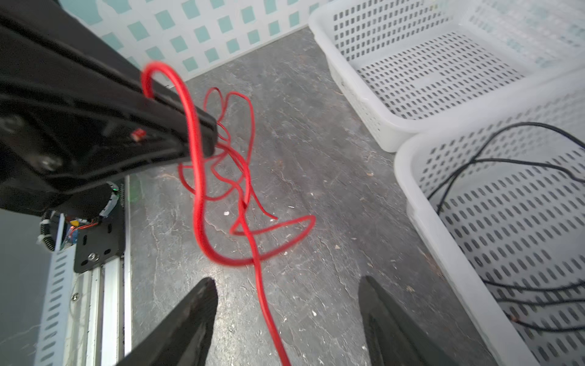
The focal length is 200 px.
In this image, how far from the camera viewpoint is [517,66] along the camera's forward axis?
342 millimetres

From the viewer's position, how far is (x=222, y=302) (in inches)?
10.19

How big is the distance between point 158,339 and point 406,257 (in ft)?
0.877

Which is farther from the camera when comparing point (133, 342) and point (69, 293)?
point (69, 293)

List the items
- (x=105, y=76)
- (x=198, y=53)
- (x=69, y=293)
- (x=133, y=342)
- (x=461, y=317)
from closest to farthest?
1. (x=105, y=76)
2. (x=461, y=317)
3. (x=133, y=342)
4. (x=69, y=293)
5. (x=198, y=53)

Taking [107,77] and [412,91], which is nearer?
[107,77]

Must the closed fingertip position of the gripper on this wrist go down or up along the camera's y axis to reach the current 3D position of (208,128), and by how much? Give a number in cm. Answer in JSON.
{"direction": "up", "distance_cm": 7.3}

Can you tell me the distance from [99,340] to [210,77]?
46.2cm

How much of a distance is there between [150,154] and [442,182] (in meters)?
0.305

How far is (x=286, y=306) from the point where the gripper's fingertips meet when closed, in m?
0.178

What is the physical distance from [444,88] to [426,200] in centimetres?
27.8

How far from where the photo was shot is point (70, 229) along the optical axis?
1.104 feet

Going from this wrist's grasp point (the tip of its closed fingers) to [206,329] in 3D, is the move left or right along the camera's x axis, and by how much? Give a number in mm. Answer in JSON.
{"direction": "left", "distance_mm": 35}

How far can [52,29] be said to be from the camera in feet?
0.234

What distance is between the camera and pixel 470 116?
8.01 inches

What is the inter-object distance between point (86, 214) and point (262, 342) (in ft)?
1.005

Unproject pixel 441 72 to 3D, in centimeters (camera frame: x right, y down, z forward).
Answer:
(27.2, -17.2, 36.1)

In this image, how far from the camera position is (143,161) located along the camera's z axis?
0.350 feet

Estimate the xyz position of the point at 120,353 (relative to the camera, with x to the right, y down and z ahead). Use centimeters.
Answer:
(-20.6, 20.2, 25.2)

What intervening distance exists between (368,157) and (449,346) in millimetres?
222

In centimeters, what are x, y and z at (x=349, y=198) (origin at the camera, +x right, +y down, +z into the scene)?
(8.8, 2.8, 29.3)

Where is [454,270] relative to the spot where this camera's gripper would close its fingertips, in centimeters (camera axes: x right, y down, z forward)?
(12.0, 1.2, 5.2)

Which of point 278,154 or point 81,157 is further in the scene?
point 278,154

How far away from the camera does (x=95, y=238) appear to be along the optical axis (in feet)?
1.039

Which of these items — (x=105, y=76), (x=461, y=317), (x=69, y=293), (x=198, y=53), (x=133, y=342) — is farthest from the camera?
(x=198, y=53)

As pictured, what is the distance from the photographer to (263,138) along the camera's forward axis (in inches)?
14.37

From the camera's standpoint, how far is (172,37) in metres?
0.472
